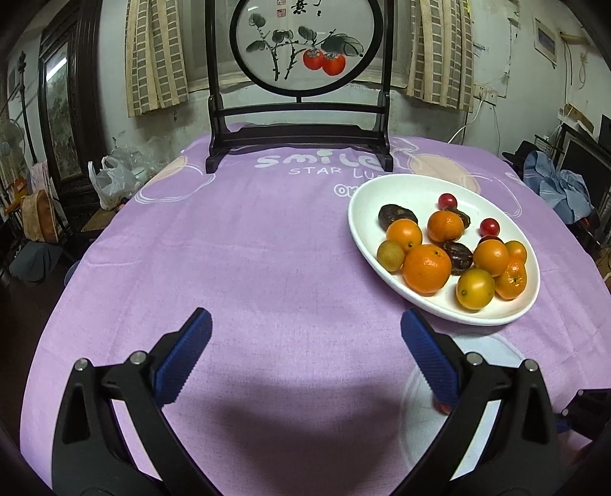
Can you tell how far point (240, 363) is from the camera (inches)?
6.1 inches

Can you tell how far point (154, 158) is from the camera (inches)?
41.4 inches

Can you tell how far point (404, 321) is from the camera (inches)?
4.2 inches

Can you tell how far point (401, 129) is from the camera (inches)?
38.7 inches

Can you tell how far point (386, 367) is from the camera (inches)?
6.0 inches

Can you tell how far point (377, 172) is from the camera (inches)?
15.4 inches

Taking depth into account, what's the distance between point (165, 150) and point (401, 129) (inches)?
48.2 inches

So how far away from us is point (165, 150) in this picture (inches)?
40.6 inches

